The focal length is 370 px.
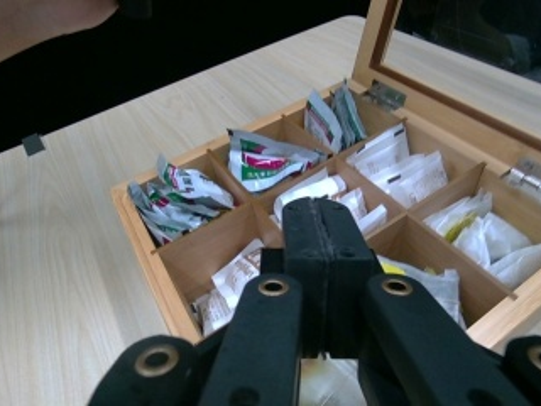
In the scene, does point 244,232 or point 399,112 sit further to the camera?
point 399,112

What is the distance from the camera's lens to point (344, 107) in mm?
300

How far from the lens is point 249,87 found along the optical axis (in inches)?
19.60

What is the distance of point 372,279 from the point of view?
0.072 meters

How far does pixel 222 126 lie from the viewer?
444 millimetres

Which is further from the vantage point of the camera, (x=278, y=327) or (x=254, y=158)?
(x=254, y=158)

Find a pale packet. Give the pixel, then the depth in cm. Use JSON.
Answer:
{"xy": [328, 384], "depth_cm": 17.5}

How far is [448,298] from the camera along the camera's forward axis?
0.193 meters

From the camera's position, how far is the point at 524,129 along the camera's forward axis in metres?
0.234

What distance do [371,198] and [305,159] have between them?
5.5cm

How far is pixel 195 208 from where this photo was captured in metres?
0.245

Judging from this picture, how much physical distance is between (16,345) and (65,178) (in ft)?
0.640

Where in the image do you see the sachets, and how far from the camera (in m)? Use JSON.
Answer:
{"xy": [261, 159], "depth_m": 0.281}

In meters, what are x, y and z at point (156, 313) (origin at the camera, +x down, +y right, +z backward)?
(0.084, -0.087, -0.282)

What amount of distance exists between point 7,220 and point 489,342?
429mm

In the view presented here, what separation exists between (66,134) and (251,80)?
0.252 m

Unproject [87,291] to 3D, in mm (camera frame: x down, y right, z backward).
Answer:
(73, -150, -304)

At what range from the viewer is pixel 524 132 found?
229mm

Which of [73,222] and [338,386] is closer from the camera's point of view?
[338,386]
